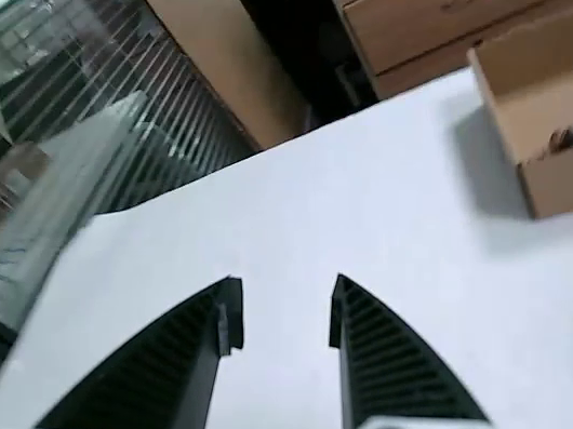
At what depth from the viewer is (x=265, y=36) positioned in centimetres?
168.9

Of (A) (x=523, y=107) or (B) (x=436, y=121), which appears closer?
(A) (x=523, y=107)

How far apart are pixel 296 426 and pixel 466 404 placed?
8.45 inches

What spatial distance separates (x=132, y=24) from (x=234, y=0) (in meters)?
0.532

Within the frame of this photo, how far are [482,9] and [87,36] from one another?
0.923 metres

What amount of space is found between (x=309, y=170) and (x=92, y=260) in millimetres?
271

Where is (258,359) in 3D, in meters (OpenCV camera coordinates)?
(-0.018, 0.096, 0.324)

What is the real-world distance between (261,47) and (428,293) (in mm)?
1463

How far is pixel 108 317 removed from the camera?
445 millimetres

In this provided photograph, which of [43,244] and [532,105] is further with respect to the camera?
[43,244]

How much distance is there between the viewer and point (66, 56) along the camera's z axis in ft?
2.925

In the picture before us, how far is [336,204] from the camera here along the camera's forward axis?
0.392m

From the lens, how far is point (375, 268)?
0.328 meters

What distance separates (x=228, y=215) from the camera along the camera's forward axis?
457 millimetres

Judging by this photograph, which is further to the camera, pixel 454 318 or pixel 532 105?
pixel 532 105

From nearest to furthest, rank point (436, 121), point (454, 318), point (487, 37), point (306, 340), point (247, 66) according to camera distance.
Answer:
point (454, 318) → point (306, 340) → point (436, 121) → point (487, 37) → point (247, 66)

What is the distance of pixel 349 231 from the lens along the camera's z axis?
0.364 m

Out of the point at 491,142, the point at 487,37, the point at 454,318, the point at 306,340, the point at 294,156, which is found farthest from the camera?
the point at 487,37

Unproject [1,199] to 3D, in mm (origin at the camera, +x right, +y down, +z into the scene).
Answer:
(-419, -22, 705)

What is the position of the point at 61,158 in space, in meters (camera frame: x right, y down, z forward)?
(-0.382, -0.095, 0.816)

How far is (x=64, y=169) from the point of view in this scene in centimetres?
81.4

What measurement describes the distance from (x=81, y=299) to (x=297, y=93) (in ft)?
4.779

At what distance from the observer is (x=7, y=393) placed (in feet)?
1.456
